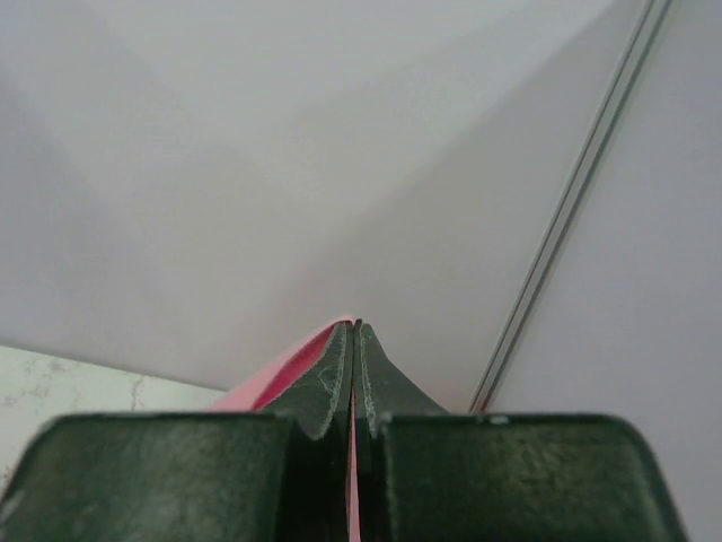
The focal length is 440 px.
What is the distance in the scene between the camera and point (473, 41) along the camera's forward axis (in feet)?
2.052

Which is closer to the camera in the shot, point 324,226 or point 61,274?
point 324,226

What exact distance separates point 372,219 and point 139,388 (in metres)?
0.575

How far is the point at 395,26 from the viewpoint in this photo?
24.51 inches

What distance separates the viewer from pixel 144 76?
67.0 centimetres

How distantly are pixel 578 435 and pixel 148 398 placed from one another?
957 mm

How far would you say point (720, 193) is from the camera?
18.00 inches

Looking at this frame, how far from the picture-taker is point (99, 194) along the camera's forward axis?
0.753 m

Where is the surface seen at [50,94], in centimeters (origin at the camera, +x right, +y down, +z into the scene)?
(-48.7, -28.0, 68.7)

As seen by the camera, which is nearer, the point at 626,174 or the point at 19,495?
the point at 19,495

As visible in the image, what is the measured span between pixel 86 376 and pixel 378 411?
97.8 centimetres

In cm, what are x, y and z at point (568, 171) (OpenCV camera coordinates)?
(33.1, -16.0, 69.4)

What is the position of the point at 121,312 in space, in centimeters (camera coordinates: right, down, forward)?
(-46.1, 7.8, 85.0)

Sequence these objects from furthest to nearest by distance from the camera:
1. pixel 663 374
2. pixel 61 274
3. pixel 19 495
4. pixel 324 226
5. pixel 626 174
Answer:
pixel 61 274 > pixel 324 226 > pixel 626 174 > pixel 663 374 > pixel 19 495

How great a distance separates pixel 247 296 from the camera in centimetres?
82.1

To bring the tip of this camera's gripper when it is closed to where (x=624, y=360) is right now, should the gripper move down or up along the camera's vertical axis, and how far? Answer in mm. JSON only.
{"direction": "down", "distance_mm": 89}

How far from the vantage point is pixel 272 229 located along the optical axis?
0.764m

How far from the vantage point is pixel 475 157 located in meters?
0.695

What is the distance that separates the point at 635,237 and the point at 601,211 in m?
0.092

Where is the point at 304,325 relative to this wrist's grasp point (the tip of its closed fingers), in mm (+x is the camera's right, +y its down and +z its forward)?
(-103, 81, 692)

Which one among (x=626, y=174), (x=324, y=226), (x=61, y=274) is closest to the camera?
(x=626, y=174)

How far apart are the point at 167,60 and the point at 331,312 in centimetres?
48.9

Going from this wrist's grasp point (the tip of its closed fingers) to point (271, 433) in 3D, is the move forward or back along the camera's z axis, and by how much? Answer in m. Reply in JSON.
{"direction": "back", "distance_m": 0.115}

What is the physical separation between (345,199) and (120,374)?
592mm

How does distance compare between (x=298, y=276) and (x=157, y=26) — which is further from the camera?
(x=298, y=276)

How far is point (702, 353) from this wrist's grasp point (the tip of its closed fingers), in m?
0.461

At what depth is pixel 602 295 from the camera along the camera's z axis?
1.979 feet
